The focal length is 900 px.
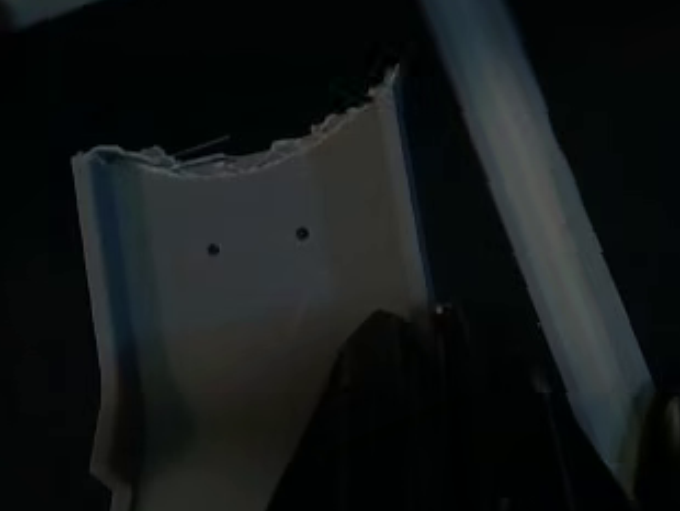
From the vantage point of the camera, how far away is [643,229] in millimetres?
650

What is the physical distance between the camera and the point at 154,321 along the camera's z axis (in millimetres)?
127

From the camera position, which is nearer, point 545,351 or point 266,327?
point 266,327

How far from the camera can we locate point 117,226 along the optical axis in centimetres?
12.8

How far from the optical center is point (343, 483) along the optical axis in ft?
0.255

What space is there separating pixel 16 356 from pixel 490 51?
41.5 centimetres

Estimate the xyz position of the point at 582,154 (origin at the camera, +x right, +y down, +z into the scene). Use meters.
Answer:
(0.181, -0.076, 0.653)

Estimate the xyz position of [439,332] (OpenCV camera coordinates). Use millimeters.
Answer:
(11, 8, 100)

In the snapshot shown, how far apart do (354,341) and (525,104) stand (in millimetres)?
576

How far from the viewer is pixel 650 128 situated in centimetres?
65.2

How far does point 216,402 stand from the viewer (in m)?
0.123

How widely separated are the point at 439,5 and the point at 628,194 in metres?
0.198

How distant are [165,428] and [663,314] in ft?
1.942

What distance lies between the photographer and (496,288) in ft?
2.133

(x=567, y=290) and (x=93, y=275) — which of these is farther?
(x=567, y=290)

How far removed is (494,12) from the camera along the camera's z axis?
0.647 m

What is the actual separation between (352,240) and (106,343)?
0.039 metres

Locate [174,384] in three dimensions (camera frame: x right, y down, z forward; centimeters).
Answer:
(-2.3, 1.8, 12.5)

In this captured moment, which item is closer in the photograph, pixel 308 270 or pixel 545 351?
pixel 308 270

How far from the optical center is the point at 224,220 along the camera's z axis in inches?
5.20

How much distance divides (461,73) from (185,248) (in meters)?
0.548
